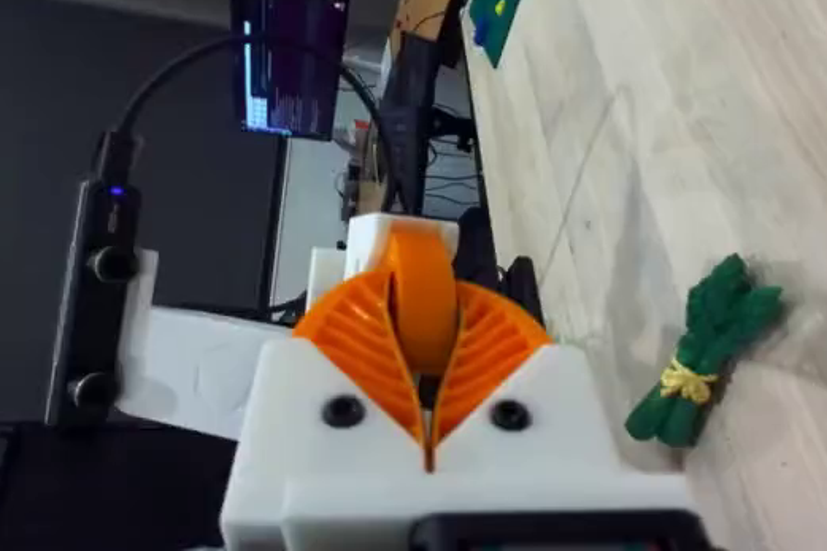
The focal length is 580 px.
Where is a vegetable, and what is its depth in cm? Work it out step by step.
Position in the image: (700, 353)
Edges: (642, 440), (753, 280)
Size in the image = √((753 − 642)² + (440 − 280)²) = 195 px
Real size ≈ 9.4 cm
Distance from the camera = focal length × real size / size in the image = 580 × 9.4 / 195 = 28.0 cm
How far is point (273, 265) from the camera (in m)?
2.22
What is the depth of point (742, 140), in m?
0.28
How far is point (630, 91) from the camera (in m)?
0.37
